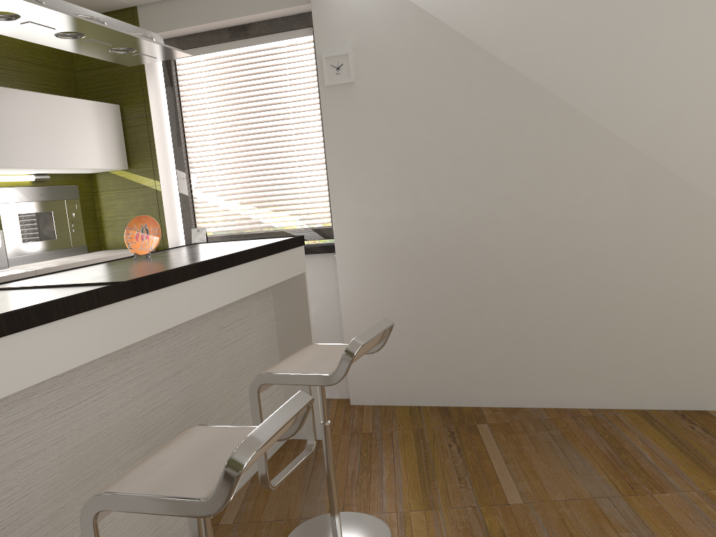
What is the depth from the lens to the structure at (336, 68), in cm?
362.1
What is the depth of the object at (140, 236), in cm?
279.8
